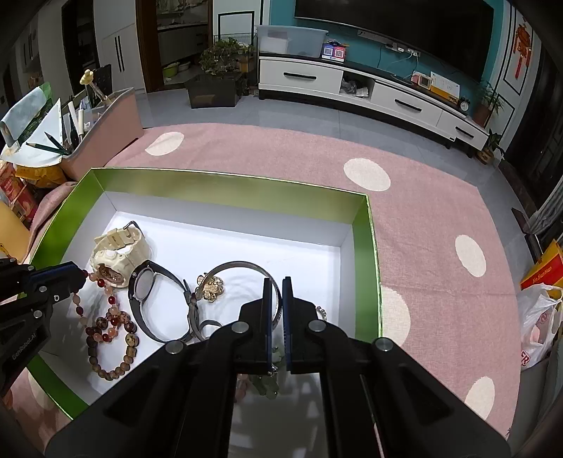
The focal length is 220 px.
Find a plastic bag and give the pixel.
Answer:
(538,321)

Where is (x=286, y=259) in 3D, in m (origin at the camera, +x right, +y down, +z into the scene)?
(0.007, 0.028, 0.196)

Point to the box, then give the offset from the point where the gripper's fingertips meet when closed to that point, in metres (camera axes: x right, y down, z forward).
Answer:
(373,254), offset (0.056, -0.021, -0.008)

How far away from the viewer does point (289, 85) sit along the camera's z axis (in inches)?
52.93

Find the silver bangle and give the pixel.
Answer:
(239,266)

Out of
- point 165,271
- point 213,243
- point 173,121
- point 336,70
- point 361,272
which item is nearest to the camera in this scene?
point 361,272

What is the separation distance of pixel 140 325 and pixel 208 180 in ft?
0.422

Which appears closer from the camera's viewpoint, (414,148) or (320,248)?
(320,248)

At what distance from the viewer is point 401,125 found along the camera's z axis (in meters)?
1.389

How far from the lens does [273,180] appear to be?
15.3cm

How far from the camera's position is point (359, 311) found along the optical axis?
0.125 meters

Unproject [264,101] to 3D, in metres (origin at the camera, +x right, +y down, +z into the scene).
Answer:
(-0.112, -0.976, 1.467)

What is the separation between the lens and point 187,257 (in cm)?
19.0

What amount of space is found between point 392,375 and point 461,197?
1.256ft

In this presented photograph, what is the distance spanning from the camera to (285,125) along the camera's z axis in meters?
1.252

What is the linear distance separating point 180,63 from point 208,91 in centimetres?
189.1

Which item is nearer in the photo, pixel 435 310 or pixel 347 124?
pixel 435 310

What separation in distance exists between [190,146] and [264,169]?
0.441 ft

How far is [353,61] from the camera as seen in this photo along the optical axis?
4.225 feet

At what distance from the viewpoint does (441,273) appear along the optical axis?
19.3 cm
